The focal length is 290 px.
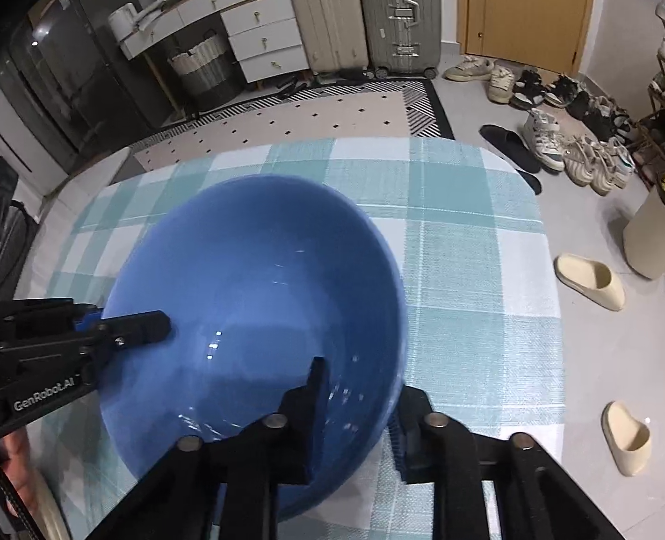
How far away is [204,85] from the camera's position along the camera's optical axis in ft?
4.137

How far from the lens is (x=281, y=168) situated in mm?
281

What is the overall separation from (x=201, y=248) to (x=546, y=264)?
252mm

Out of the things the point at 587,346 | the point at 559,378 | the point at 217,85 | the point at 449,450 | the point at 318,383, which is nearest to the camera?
the point at 449,450

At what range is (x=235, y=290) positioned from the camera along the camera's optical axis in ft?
0.611

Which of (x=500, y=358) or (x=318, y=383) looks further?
(x=500, y=358)

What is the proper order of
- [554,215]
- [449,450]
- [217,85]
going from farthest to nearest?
1. [217,85]
2. [554,215]
3. [449,450]

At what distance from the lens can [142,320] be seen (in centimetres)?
14.0

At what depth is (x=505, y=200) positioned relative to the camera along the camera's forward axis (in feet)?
0.702

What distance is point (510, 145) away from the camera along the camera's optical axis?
2.641 feet

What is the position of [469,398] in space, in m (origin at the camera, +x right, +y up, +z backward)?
(0.084, -0.079, -0.151)

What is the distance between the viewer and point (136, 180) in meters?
0.357

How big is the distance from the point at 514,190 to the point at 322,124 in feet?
3.266

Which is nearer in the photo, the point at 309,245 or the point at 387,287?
the point at 387,287

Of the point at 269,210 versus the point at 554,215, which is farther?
the point at 554,215

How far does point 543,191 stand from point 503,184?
739 mm

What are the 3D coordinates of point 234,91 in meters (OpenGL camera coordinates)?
(-0.586, 1.060, -1.388)

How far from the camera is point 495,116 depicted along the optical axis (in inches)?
36.85

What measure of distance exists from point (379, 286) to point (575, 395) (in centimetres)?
69.5

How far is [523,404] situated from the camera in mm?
139

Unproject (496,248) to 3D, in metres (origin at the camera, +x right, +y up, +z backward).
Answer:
(0.125, 0.019, -0.195)

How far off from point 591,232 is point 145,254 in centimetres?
103.8

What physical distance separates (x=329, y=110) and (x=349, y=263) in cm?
117.6
